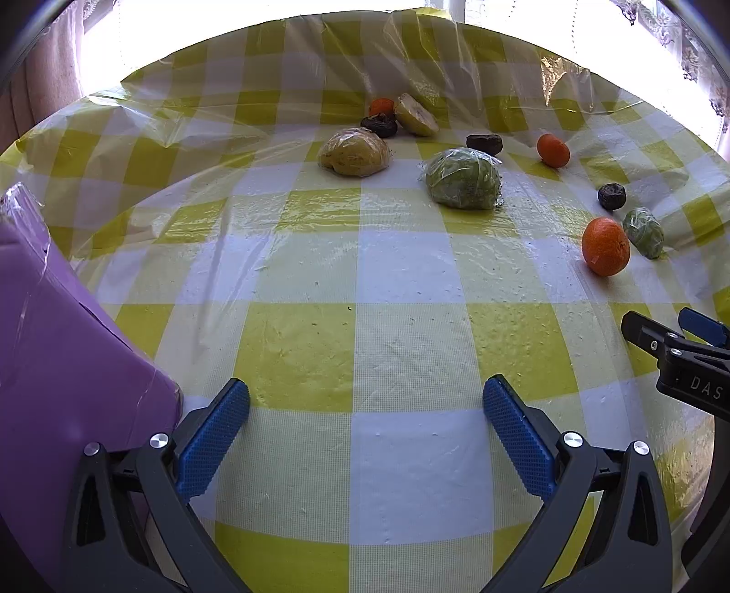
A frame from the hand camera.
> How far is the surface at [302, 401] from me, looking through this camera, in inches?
4.5 inches.
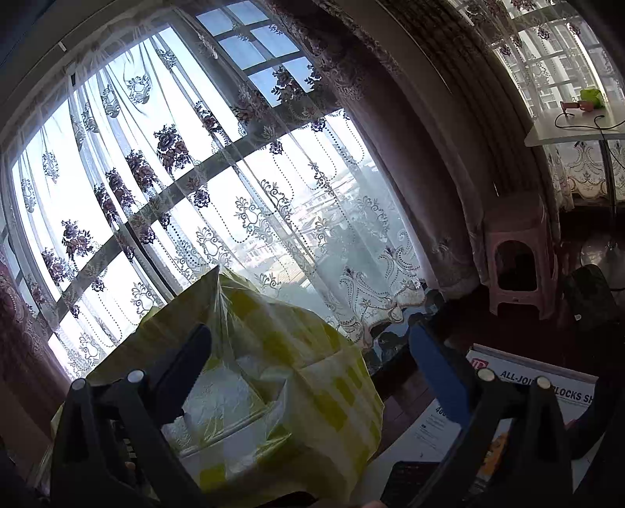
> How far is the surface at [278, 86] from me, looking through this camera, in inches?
33.2 inches.
